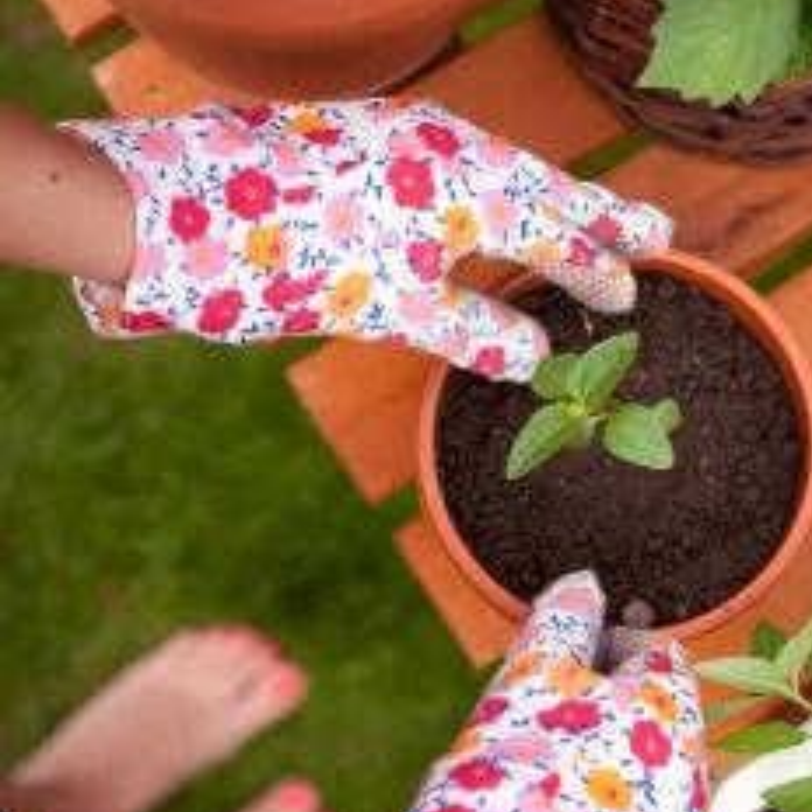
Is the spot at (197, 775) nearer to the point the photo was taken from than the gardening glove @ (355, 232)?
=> nope
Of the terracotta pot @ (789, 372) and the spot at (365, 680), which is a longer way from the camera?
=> the spot at (365, 680)
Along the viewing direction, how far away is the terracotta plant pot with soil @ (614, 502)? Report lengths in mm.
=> approximately 1015 mm
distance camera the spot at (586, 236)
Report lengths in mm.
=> approximately 996 mm
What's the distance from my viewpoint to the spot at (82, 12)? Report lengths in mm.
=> approximately 1068 mm
